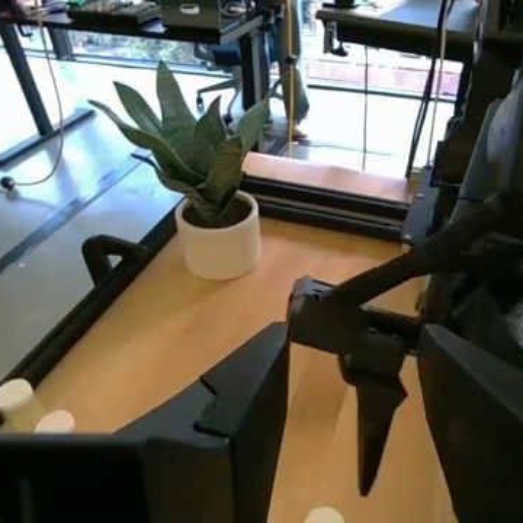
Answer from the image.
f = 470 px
vertical gripper-frame offset to the white cap near 58,416, in inches? Answer in a sentence.
Answer:
The gripper-frame vertical offset from the gripper line to the white cap near 58,416 comes out to 7.1in down.
Please say if the white cap near 58,416 is on the left or right of the tool. Answer in a sentence.
Answer:
The side of the gripper that the white cap near 58,416 is on is the left.
How far forward until the jaws are level with the white cap near 58,416, in inches? Answer in a sentence.
Answer:
For the fingertips to be even with the white cap near 58,416, the arm must advance 8.1in.
